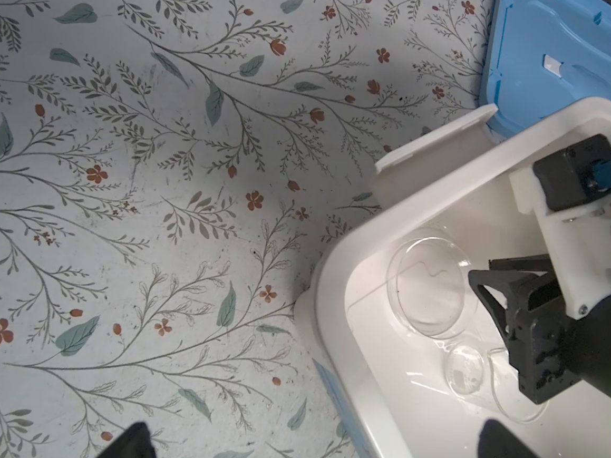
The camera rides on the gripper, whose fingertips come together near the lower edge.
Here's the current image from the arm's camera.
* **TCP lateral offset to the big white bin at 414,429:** Right: 9cm
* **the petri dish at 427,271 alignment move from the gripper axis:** Right: 12cm / down: 10cm
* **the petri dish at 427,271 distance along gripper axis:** 25cm
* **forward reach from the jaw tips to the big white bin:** 16cm
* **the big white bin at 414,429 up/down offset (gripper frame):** Down: 21cm
